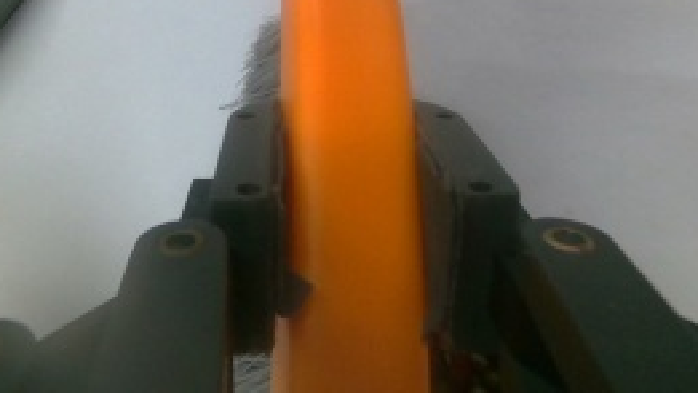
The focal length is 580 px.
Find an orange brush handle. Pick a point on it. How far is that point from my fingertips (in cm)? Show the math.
Where the fingertips would meet: pixel (336, 147), depth ≈ 11.2 cm
Orange brush handle: pixel (351, 364), depth ≈ 7.5 cm
Forward = object depth - fingertip depth = 7.5 - 11.2 = -3.7 cm
Right of the fingertips ≈ -0.1 cm
Down from the fingertips ≈ 2.6 cm
Distance = sqrt(forward^2 + right^2 + down^2) = sqrt((-3.7)^2 + (-0.1)^2 + 2.6^2) = 4.5 cm
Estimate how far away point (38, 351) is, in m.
0.060
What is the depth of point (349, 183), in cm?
8.5
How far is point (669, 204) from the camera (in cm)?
11.8
